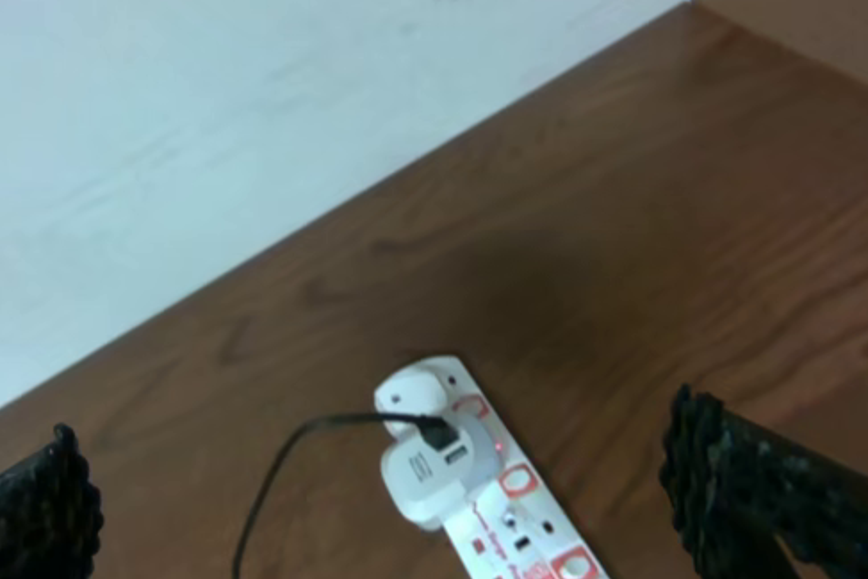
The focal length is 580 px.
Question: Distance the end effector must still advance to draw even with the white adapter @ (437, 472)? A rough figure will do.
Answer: 18 centimetres

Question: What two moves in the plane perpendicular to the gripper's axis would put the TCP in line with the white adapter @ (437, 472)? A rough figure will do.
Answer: 4 centimetres to the right, 18 centimetres down

